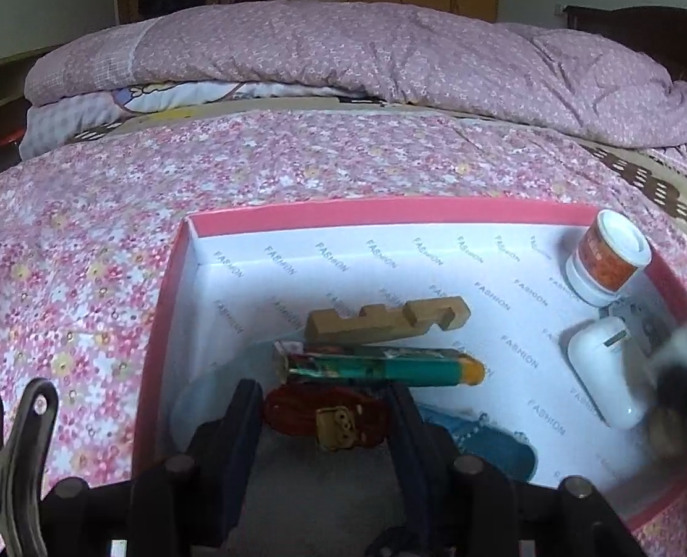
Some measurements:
Q: I'd like to know how much farther the pink floral cover located at (88, 243) is than the small wooden charm located at (329, 419) from where the camera is. Answer in a sentence.
A: The gap is 9.6 cm.
Q: Let me know the depth of the teal tube located at (379, 367). Answer in a sentence.
A: It's about 12.6 cm away.
Q: Which object has the greater depth, the point at (101, 294) or the white oval case located at (605, 367)? Answer in a sentence.
A: The more distant is the point at (101, 294).
Q: How far away from the viewer does the pink-rimmed box located at (385, 212) sit? Tell me briefly.
A: Approximately 19.5 cm.
Q: does the point at (281, 439) sit closer to the lens than the orange label located at (608, 259) does
A: Yep.
